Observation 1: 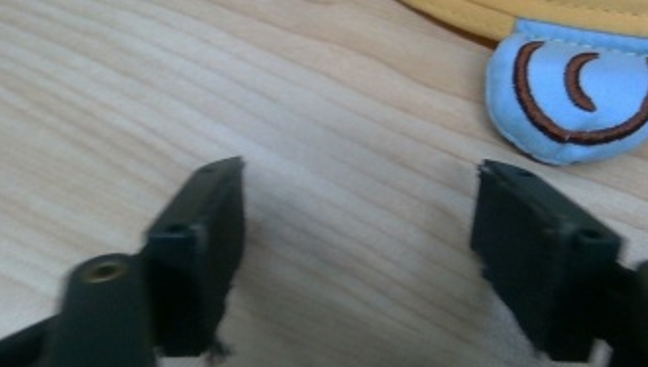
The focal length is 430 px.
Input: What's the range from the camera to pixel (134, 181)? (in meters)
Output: about 0.116 meters
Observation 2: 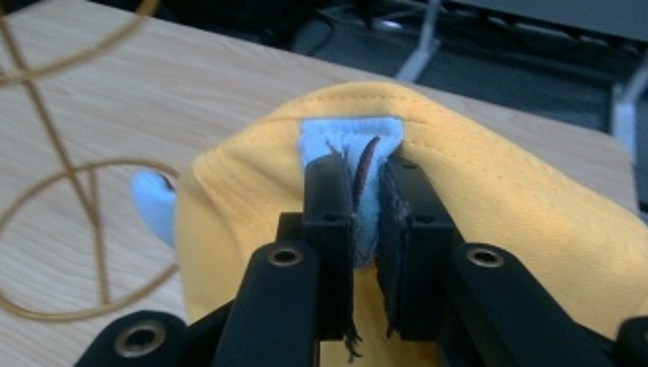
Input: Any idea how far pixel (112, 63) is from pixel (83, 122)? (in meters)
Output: about 0.117 meters
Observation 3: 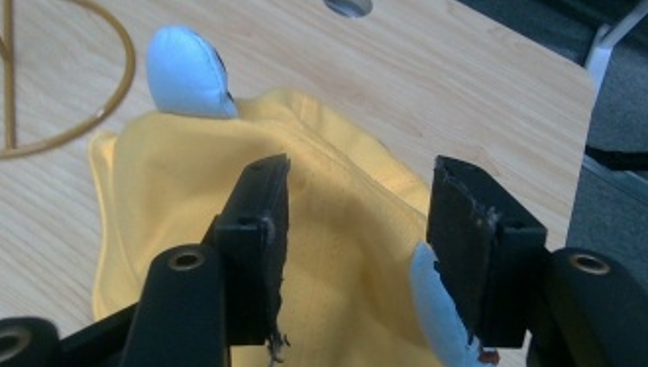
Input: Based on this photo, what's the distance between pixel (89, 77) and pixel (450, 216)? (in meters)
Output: about 0.292 meters
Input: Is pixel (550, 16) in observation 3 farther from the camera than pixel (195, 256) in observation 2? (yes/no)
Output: yes
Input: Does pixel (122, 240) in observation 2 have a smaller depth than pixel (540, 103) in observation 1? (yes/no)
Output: no
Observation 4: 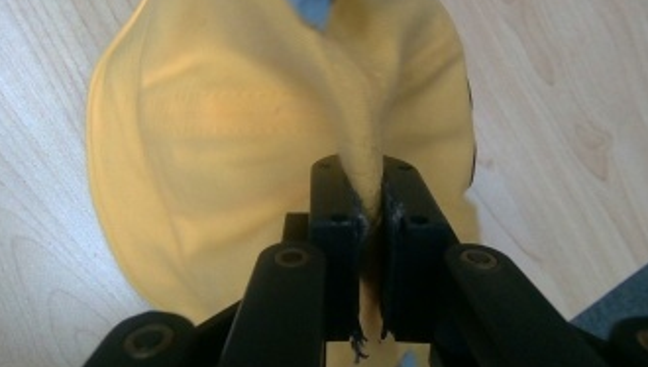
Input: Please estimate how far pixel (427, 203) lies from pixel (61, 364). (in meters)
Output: about 0.203 meters
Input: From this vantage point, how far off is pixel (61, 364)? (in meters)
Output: about 0.201 meters
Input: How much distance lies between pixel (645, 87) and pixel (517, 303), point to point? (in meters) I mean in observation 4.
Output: about 0.272 meters
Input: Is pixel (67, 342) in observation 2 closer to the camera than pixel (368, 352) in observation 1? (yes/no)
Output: no
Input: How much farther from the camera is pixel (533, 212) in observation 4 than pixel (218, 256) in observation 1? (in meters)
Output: 0.176 meters
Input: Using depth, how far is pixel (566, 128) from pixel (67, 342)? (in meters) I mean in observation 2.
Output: about 0.489 meters
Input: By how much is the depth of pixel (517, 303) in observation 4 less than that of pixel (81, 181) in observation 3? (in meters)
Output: 0.196 meters
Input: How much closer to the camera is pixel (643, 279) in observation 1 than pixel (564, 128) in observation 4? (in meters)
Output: 0.188 meters
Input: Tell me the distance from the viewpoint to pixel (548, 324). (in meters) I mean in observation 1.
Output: about 0.070 meters
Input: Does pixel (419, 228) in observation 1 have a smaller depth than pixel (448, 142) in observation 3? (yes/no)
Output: yes
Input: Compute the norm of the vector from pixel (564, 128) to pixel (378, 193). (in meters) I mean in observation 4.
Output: about 0.205 meters
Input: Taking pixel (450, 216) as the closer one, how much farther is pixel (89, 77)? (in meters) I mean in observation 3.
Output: about 0.203 meters
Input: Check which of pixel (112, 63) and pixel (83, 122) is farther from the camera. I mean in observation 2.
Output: pixel (112, 63)
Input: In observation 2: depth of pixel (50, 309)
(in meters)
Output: about 0.286 meters
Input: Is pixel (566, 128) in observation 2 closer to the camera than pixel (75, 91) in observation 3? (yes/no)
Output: no
